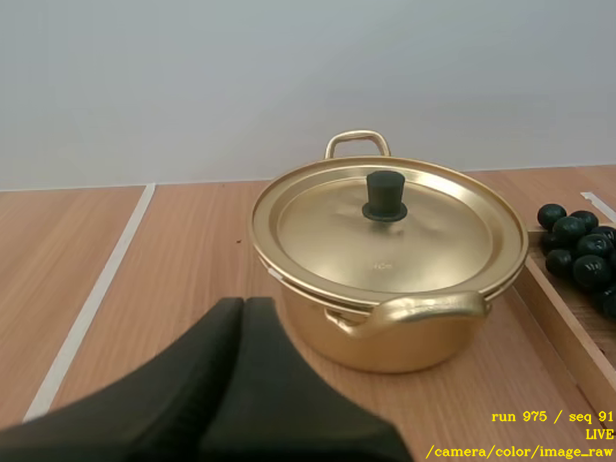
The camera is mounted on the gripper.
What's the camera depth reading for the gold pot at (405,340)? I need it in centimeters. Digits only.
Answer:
24
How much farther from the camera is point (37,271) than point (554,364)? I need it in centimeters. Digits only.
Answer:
9
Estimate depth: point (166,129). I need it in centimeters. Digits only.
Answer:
46
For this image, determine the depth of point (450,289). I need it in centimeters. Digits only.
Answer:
23
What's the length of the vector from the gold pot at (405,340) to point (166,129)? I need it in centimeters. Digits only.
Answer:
34
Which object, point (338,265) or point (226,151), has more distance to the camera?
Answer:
point (226,151)
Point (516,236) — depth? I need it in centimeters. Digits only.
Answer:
27
